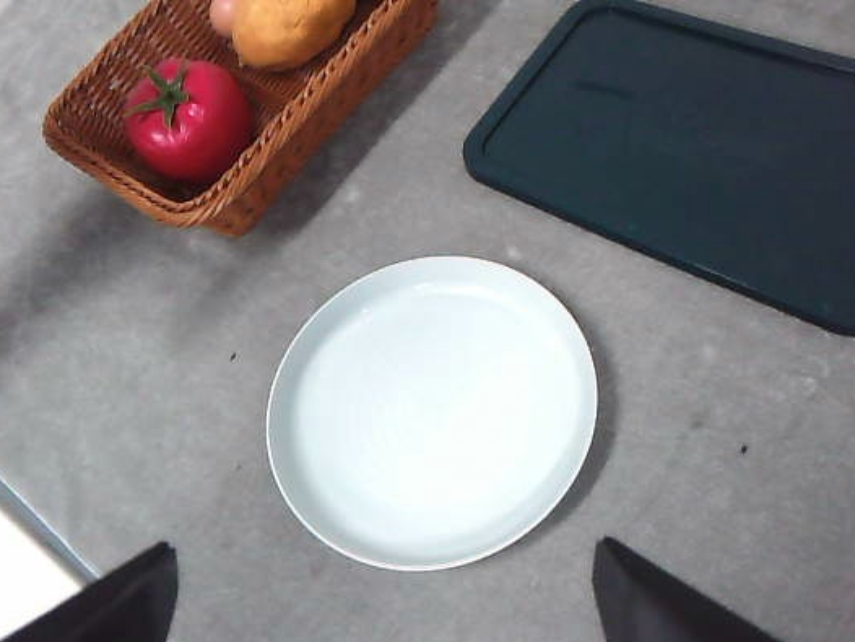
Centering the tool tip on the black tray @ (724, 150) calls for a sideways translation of 19.6 centimeters to the right.
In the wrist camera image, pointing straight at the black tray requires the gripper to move up.
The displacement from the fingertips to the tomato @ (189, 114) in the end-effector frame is 12.9 centimeters to the left, 6.5 centimeters up and 41.2 centimeters forward.
